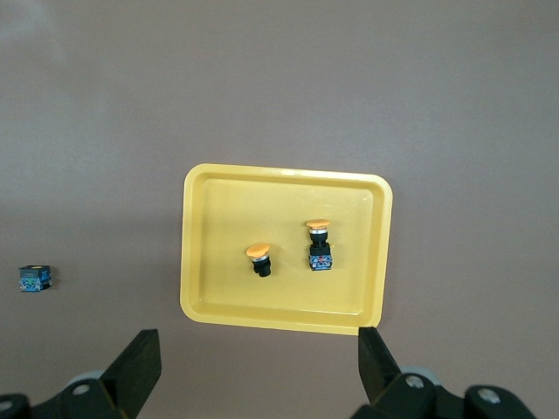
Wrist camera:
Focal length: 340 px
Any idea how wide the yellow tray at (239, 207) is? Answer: 33.2 centimeters
